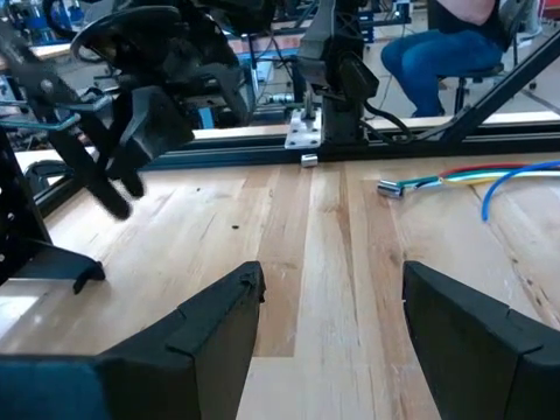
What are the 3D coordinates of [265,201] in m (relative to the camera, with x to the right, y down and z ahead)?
(-0.016, -0.010, 0.442)

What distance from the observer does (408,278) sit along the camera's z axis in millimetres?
99

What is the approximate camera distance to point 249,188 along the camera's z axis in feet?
1.567

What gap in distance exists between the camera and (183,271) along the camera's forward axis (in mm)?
343

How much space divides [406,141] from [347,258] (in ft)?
0.802

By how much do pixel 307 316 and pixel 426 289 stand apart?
0.200m

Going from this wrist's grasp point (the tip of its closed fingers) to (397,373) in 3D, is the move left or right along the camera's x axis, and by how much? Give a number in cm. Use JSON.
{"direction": "right", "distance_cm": 5.6}

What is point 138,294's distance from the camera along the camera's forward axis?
32.1 cm

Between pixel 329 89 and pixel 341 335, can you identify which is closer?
pixel 341 335

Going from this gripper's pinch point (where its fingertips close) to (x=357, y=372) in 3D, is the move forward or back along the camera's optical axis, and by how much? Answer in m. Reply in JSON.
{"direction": "forward", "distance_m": 0.122}

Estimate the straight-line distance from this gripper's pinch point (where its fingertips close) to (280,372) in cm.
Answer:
15.4

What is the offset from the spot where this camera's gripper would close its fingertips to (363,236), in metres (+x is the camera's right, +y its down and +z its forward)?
(0.064, 0.005, 0.249)

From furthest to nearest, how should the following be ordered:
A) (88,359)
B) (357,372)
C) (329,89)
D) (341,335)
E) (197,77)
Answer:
(329,89)
(197,77)
(341,335)
(357,372)
(88,359)

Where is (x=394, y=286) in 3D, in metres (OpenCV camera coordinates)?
(0.091, 0.060, 0.293)

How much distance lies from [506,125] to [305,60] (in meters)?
0.301

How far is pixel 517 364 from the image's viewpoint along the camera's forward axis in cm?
5.6

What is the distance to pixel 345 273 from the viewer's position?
12.37 inches

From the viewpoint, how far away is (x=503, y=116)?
560 millimetres

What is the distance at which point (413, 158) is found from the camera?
50.4cm

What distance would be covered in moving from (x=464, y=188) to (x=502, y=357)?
401mm

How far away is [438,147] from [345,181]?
0.463 ft

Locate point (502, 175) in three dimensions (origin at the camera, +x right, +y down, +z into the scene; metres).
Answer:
(0.256, -0.040, 0.420)

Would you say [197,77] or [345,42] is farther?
[345,42]

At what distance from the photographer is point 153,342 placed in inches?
2.44

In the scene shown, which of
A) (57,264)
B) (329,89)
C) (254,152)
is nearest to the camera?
(57,264)

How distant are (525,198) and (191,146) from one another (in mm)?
454

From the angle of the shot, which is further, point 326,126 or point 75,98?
point 326,126
